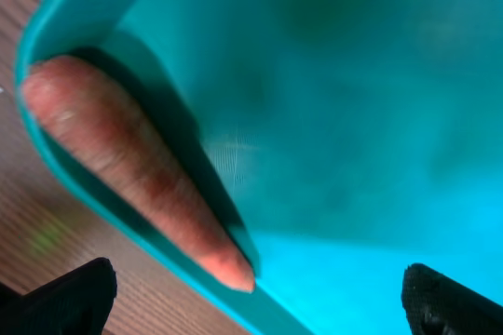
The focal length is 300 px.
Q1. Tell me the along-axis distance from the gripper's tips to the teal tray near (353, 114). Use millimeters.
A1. 39

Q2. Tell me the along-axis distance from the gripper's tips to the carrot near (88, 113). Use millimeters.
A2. 20

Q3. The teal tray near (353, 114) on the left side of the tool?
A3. no

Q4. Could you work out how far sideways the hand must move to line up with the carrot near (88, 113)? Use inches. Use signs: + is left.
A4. +2

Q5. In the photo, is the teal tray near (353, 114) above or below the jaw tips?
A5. above

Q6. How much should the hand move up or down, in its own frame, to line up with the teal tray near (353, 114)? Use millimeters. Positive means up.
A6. +41

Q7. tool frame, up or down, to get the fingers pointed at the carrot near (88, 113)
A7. up

